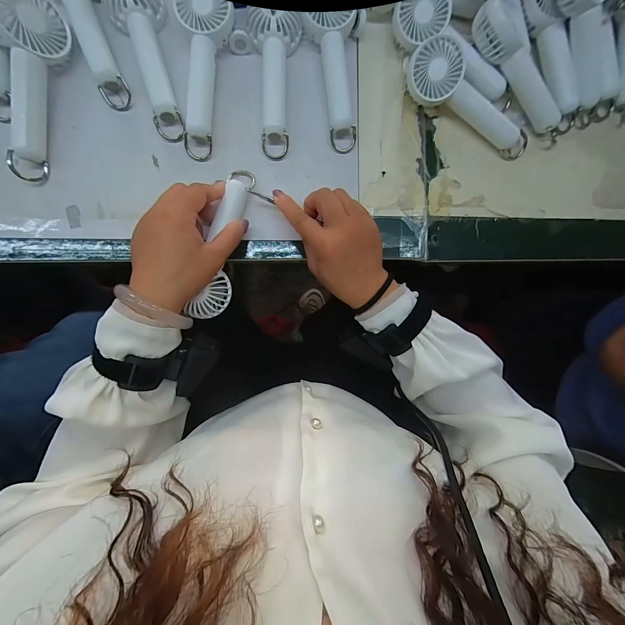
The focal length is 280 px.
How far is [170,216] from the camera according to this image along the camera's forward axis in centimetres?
24.4

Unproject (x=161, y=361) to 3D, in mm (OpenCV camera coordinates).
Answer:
(-140, 46, 262)

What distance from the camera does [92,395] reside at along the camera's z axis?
0.243m

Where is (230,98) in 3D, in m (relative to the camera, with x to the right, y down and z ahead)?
(-0.088, -0.230, 0.305)

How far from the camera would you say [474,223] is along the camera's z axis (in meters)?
0.342

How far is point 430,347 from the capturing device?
291 millimetres

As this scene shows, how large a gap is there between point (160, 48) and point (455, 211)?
366 mm

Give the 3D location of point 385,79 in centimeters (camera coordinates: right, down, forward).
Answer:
(8.4, -26.9, 32.6)

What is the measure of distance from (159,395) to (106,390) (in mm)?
46

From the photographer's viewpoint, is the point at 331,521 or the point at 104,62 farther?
the point at 104,62

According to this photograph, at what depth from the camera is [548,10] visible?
0.311m

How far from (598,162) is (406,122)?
0.252m

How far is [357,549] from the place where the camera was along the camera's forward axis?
171mm

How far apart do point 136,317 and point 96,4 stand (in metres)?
0.325

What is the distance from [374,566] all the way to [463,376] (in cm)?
18.5

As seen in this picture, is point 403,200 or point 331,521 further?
point 403,200

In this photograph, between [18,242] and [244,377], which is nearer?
[18,242]

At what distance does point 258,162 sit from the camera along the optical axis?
32.0 centimetres

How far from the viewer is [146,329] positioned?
24.3cm

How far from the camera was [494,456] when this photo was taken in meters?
0.259

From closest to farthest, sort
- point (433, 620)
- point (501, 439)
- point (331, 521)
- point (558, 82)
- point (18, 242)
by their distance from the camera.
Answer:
point (433, 620) < point (331, 521) < point (501, 439) < point (18, 242) < point (558, 82)

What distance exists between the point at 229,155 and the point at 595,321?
592mm

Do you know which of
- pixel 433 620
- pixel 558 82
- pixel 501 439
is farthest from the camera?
pixel 558 82
